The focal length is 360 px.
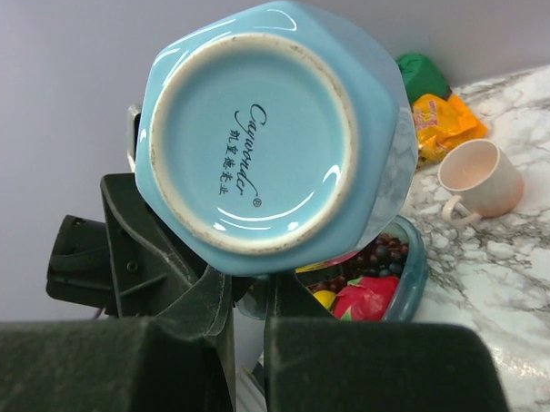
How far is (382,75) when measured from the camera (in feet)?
0.245

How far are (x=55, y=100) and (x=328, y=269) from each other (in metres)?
0.593

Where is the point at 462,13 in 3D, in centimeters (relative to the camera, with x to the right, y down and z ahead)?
(31.3, -32.3, 59.6)

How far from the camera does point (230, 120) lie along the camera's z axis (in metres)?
0.073

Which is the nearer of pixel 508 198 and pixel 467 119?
pixel 508 198

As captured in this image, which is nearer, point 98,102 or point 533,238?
point 533,238

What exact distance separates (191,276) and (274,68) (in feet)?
0.395

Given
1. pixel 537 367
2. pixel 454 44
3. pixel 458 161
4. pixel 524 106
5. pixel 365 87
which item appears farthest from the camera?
pixel 454 44

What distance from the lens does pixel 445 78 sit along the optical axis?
744 millimetres

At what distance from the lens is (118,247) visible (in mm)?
215

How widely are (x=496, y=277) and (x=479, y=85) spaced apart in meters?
0.405

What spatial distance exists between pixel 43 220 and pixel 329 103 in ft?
2.187

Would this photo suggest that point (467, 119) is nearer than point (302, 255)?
No

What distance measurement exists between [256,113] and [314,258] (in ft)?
0.108

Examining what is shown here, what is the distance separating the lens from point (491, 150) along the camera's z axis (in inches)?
20.14

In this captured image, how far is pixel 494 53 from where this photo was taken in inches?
25.07

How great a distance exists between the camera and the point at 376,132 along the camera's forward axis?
2.79 inches

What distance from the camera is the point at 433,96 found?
0.692 m

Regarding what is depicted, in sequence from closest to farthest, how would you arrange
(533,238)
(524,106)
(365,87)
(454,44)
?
(365,87) → (533,238) → (524,106) → (454,44)

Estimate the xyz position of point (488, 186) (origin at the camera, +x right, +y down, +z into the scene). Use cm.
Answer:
(28.8, -2.6, 48.0)

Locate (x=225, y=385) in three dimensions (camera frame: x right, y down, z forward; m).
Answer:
(-0.010, 0.035, 0.068)

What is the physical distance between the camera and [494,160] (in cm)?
52.7

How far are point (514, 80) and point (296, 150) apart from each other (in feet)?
2.420
